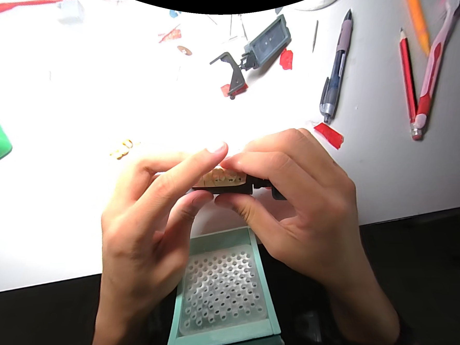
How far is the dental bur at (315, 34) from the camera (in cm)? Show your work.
Edge pixels: (317, 20), (312, 52)
Actual size across the view ≈ 3.9 cm
Size in the image = sqrt((317 - 312)^2 + (52 - 20)^2) = 32 px
Focal length ≈ 200 px
Depth = focal length * actual size / size in the image = 200 * 3.9 / 32 = 24.4 cm
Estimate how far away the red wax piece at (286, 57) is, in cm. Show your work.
Edge pixels: (286, 48), (284, 70)
Actual size across the view ≈ 2.5 cm
Size in the image = sqrt((286 - 284)^2 + (70 - 48)^2) = 22 px
Depth = focal length * actual size / size in the image = 200 * 2.5 / 22 = 22.7 cm
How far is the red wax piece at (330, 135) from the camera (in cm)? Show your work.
Edge pixels: (315, 126), (340, 147)
Actual size across the view ≈ 3.6 cm
Size in the image = sqrt((340 - 315)^2 + (147 - 126)^2) = 33 px
Depth = focal length * actual size / size in the image = 200 * 3.6 / 33 = 21.8 cm
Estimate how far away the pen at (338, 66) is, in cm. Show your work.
Edge pixels: (348, 9), (325, 123)
Actual size across the view ≈ 13.1 cm
Size in the image = sqrt((348 - 325)^2 + (123 - 9)^2) = 116 px
Depth = focal length * actual size / size in the image = 200 * 13.1 / 116 = 22.6 cm
